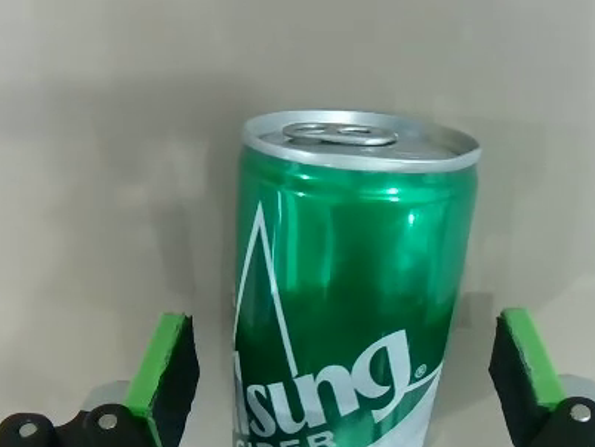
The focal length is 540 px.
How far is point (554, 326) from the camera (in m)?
0.148
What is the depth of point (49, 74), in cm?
14.0
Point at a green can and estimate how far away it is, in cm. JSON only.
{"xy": [357, 199], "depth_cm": 9.9}
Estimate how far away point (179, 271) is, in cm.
15.2
